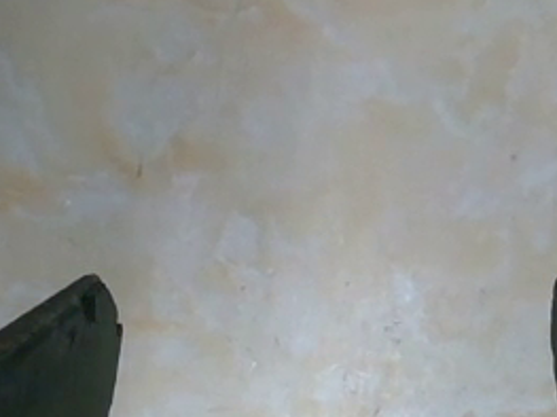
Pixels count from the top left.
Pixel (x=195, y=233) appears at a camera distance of 306 mm.
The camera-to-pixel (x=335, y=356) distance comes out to 321 mm.
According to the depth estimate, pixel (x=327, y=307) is 320 mm from the camera.
